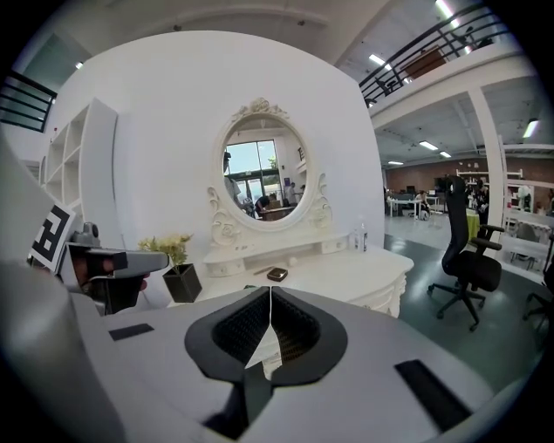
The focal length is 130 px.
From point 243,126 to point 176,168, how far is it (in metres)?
0.421

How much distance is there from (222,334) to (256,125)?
2.682 ft

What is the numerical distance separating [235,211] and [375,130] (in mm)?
3804

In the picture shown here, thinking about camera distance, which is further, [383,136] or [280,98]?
[383,136]

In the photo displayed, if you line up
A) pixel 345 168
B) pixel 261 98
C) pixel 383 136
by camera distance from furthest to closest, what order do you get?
1. pixel 383 136
2. pixel 345 168
3. pixel 261 98

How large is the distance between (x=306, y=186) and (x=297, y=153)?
0.200 metres

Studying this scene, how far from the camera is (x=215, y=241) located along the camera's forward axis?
63.3 cm

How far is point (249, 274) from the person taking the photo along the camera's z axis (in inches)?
22.00

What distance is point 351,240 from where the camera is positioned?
663 mm

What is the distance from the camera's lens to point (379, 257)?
50.2cm

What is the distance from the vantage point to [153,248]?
386 mm

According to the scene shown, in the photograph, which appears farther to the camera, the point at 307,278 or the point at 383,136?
the point at 383,136

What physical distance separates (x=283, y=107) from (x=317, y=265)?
0.843 meters

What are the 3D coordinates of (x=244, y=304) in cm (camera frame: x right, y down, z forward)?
(-2.0, 5.1, 7.2)

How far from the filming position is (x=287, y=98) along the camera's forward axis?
601 millimetres

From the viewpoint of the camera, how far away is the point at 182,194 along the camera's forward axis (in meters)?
0.585

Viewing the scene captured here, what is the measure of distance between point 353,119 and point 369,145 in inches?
8.83

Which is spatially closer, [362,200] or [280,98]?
[280,98]

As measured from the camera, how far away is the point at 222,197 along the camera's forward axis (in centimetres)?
60.7

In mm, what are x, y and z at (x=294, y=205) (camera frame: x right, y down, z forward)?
(99, -92, 742)

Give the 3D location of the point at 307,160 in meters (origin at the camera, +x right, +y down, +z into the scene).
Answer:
(0.170, -0.341, 0.685)

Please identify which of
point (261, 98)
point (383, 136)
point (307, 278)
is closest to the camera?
point (307, 278)

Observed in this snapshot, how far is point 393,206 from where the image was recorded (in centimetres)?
357.7
